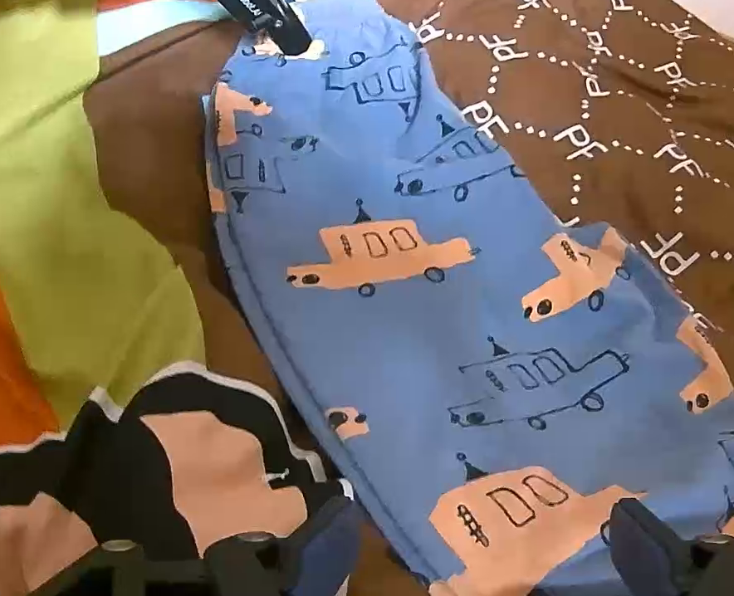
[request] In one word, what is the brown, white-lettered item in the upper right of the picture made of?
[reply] Fabric
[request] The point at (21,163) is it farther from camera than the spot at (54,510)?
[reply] yes
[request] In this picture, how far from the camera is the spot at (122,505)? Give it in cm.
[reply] 15.1 centimetres
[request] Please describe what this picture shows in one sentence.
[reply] A blue garment printed with orange and outlined cars lies on brown fabric patterned with white letters, beside a colorful fabric on the left, with dark gripper jaws visible at the bottom edge.
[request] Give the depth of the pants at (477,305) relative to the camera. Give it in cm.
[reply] 30.5 centimetres
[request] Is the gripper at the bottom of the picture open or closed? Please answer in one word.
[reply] Open
